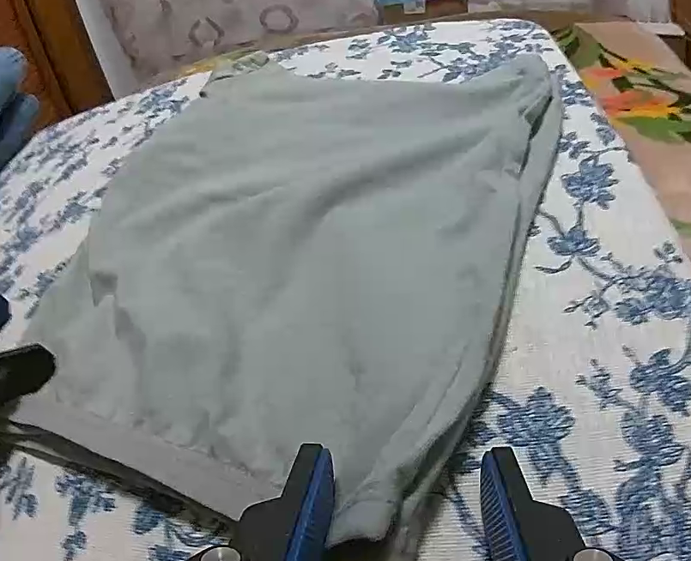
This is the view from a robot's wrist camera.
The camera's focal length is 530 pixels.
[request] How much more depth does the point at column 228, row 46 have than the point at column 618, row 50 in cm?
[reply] 108.1 cm
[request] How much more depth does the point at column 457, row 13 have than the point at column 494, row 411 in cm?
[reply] 165.8 cm
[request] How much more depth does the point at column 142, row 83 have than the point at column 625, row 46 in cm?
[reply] 123.3 cm
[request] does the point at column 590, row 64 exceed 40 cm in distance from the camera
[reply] yes
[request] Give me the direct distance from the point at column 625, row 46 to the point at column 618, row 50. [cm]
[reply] 4.8 cm
